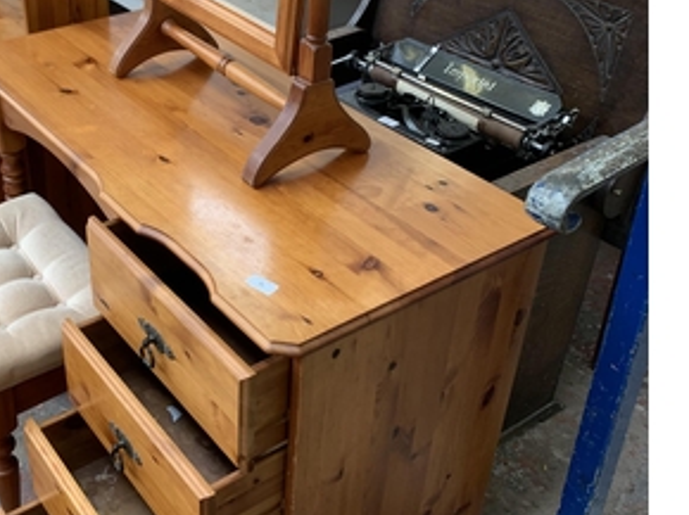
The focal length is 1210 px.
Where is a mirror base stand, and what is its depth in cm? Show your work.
Position in the image: (305, 131)
Edge pixels: (243, 172), (343, 107)
Span in pixels = sqrt((343 - 243)**2 + (172 - 107)**2) = 119 px
Real span ~ 17.4 cm
Depth = focal length * real span / span in pixels = 1210 * 17.4 / 119 = 176.9 cm
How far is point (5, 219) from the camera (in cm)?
235.4
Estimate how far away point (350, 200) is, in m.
1.763
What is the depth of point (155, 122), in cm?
196.9
